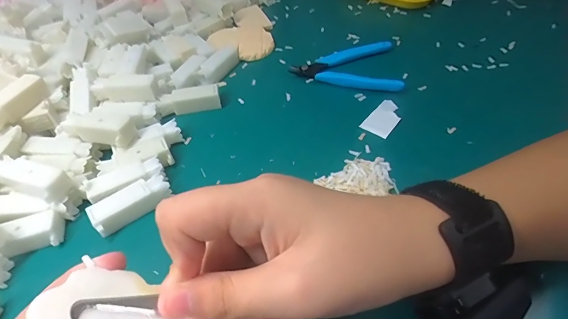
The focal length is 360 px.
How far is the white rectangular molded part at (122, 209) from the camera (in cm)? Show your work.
Edges: (91, 225), (169, 183)
Physical span ≈ 7.0 cm
Span in the image = sqrt((169 - 91)^2 + (225 - 183)^2) = 89 px
Depth = focal length * physical span / span in the image = 360 * 7.0 / 89 = 28.3 cm
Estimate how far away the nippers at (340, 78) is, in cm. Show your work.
Edges: (289, 68), (392, 48)
Physical span ≈ 11.5 cm
Span in the image = sqrt((392 - 289)^2 + (68 - 48)^2) = 105 px
Depth = focal length * physical span / span in the image = 360 * 11.5 / 105 = 39.4 cm
